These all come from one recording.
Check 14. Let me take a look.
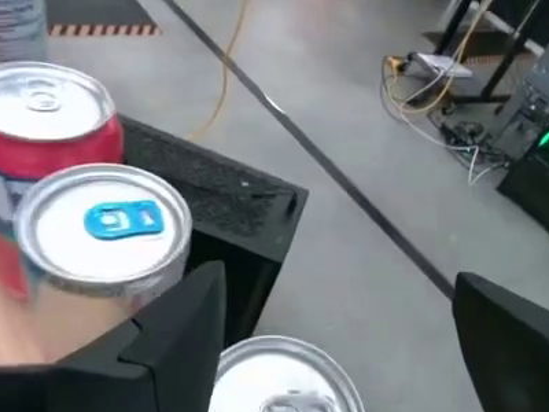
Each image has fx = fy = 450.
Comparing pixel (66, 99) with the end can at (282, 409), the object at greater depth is pixel (66, 99).
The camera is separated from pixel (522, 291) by 5.8 feet.
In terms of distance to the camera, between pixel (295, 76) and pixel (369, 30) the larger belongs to pixel (369, 30).
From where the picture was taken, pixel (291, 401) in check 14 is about 0.4 feet away.
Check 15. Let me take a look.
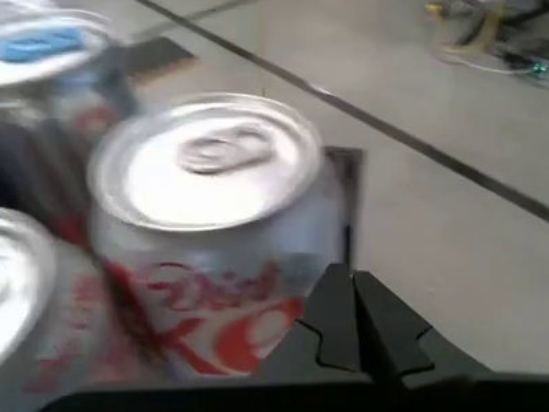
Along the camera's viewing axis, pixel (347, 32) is 8.8 feet out.
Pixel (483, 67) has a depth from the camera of 7.5 feet.
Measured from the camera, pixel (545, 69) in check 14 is 7.3 feet away.
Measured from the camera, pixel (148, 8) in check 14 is 8.9 feet away.
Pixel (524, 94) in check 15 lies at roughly 6.7 feet from the camera.
